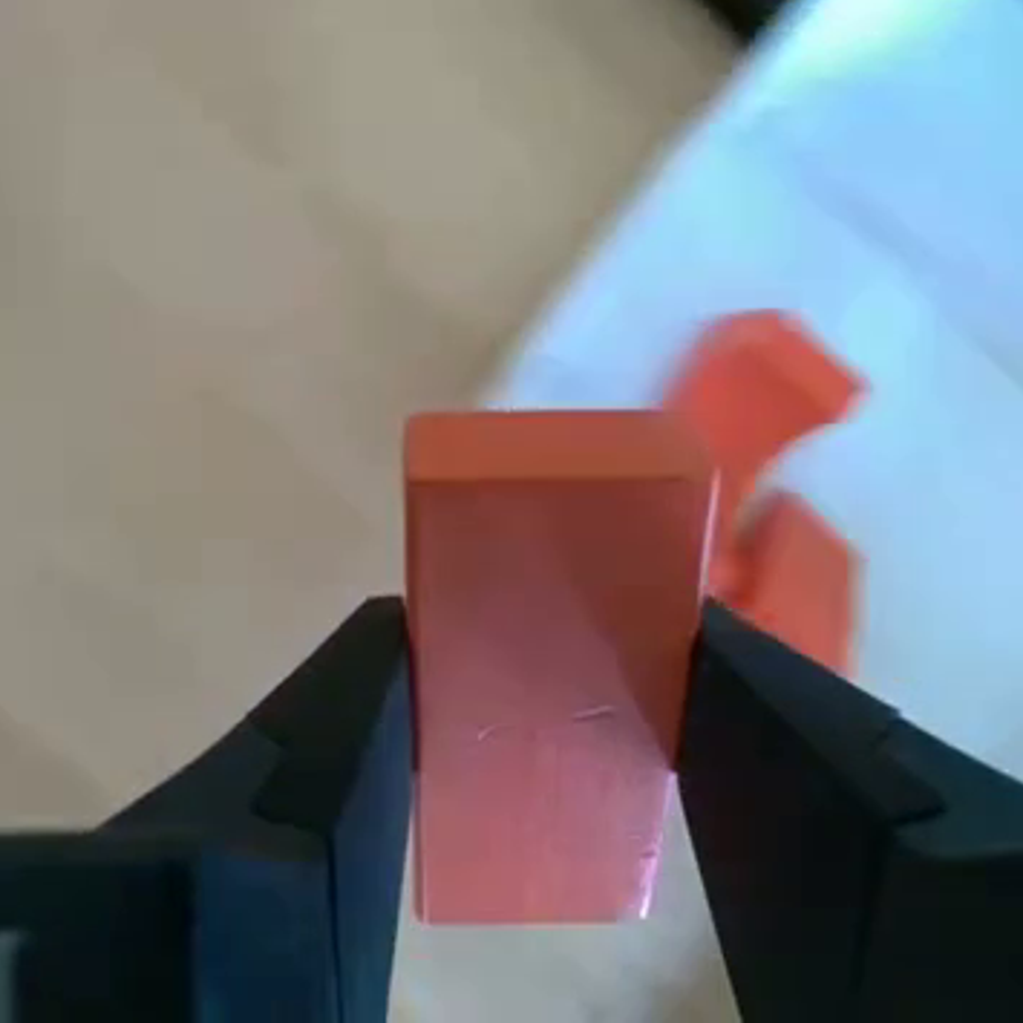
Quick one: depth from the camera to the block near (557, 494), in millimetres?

The depth is 83 mm.

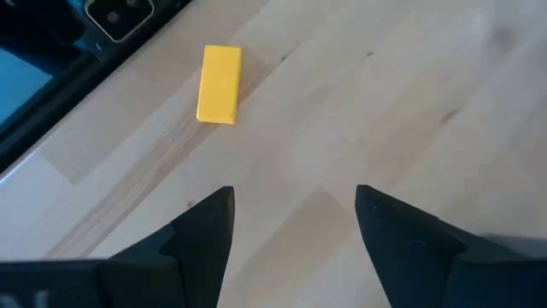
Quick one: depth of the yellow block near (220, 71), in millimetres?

The depth is 226 mm.

